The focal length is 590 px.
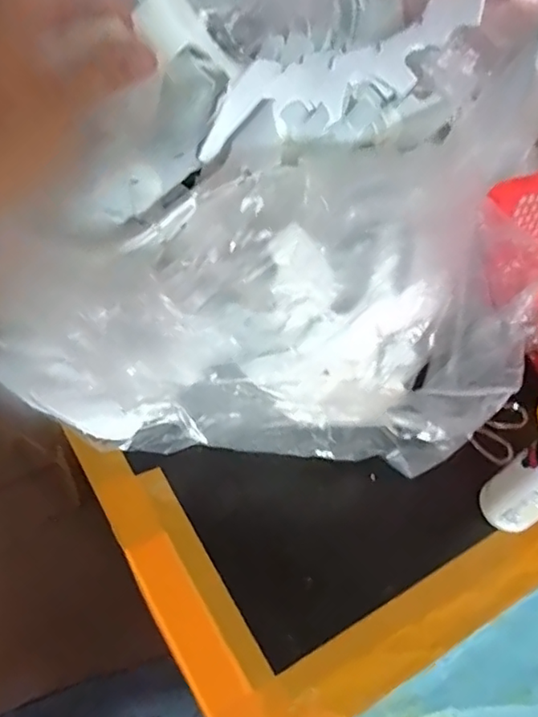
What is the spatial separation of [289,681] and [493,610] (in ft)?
0.448

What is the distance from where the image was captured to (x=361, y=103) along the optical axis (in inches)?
19.52

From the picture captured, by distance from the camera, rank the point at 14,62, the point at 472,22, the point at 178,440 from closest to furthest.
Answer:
the point at 14,62
the point at 178,440
the point at 472,22

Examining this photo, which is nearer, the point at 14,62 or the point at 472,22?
the point at 14,62

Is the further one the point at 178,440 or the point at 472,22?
the point at 472,22

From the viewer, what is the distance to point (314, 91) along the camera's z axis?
1.669 ft

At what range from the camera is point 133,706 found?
0.410 meters

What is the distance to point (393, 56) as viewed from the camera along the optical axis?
0.491m

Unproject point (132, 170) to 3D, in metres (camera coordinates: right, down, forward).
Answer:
(-0.115, -0.147, 0.514)

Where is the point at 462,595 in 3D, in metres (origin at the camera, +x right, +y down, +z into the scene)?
(0.122, 0.154, 0.356)

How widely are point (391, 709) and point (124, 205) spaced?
1.368 feet

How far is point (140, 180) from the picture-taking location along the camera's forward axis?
0.516m

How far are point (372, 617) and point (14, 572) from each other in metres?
0.864

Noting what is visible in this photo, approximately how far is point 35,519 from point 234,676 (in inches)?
32.94

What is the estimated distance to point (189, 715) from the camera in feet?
1.293

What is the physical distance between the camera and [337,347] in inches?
15.93

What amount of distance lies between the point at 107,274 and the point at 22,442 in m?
0.763

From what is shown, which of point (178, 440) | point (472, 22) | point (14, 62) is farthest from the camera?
point (472, 22)

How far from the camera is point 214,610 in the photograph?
0.342m

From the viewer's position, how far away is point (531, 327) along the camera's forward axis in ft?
1.250

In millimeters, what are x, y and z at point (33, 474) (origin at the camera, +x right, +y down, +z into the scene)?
(-444, 228, 1060)

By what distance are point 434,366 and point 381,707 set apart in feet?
0.713
